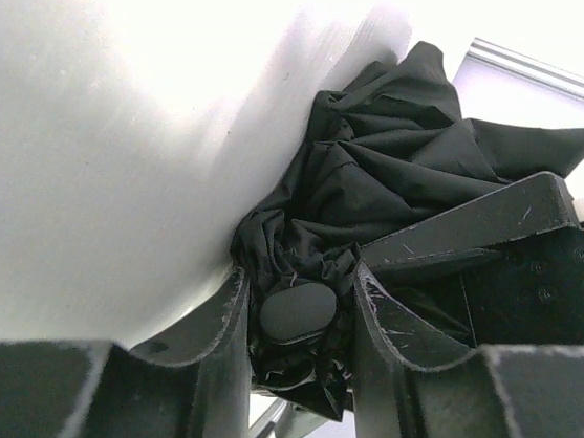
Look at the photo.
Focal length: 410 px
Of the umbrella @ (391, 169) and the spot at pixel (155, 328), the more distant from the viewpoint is the umbrella @ (391, 169).
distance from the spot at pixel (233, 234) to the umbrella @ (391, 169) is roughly 72 mm
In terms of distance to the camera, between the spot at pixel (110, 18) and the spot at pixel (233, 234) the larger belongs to the spot at pixel (233, 234).
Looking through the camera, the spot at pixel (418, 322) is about 90 mm away.
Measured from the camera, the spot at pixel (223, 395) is 81 mm away.
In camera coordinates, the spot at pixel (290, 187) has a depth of 167 mm.
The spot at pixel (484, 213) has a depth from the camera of 162 mm.
